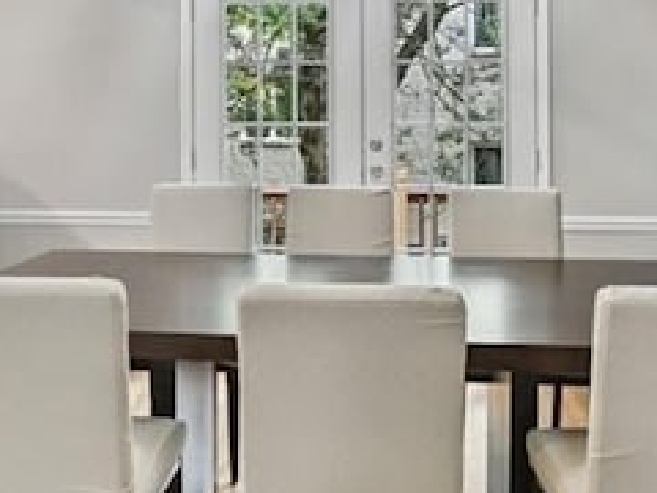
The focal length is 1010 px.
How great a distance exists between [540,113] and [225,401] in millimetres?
1922

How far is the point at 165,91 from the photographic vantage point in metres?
4.79

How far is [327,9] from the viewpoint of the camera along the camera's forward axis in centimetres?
469

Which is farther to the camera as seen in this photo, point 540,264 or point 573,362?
point 540,264

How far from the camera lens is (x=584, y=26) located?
4.57 meters

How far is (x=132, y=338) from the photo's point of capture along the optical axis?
2367mm

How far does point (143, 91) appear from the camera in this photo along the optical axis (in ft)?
15.7

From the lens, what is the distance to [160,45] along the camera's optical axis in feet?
15.6

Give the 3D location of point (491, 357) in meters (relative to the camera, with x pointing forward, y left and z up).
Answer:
(2.27, -0.36, -0.24)

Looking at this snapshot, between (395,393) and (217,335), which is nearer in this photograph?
(395,393)

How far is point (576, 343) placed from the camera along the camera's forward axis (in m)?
2.28

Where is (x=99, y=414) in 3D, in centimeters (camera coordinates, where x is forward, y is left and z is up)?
(207, 46, -33)

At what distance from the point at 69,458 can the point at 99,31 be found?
3106 millimetres

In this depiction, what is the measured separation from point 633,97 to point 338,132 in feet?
4.52

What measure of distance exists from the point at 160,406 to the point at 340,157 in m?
2.20

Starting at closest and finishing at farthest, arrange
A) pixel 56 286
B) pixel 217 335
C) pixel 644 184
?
pixel 56 286 < pixel 217 335 < pixel 644 184

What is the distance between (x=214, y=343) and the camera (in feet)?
7.65

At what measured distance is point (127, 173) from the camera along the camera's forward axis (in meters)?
4.86

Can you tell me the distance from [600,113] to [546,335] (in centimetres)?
253

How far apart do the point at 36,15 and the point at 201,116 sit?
3.08 ft

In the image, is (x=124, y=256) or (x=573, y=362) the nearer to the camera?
(x=573, y=362)

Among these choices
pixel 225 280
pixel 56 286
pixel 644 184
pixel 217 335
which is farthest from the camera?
pixel 644 184

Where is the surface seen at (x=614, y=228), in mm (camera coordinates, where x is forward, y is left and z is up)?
(4679, -1323, 89)
